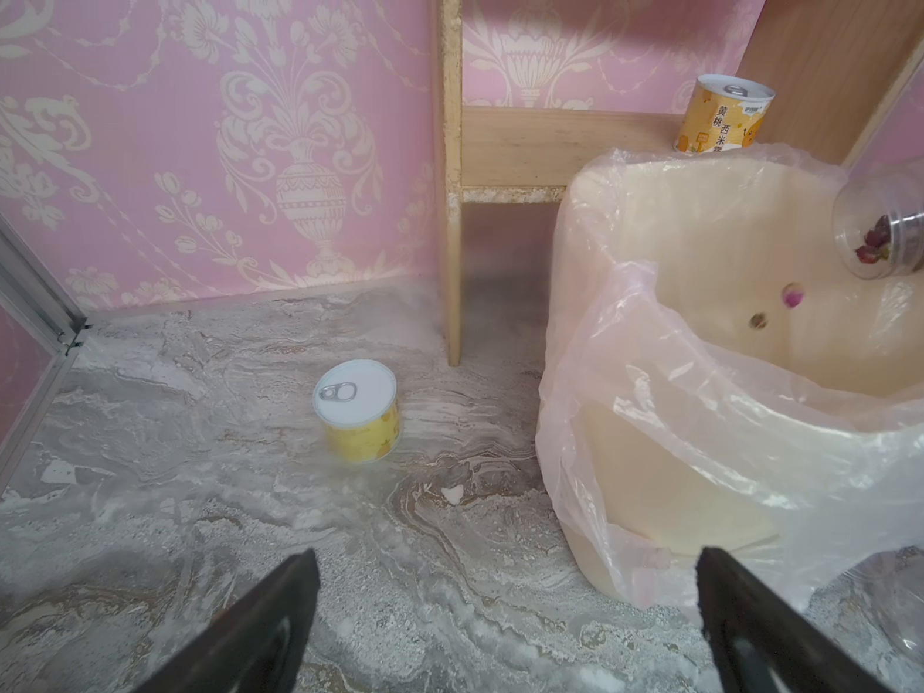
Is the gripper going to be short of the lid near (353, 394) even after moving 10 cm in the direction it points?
yes
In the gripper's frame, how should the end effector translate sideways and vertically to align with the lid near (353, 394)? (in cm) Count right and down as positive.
[-14.4, 11.8]
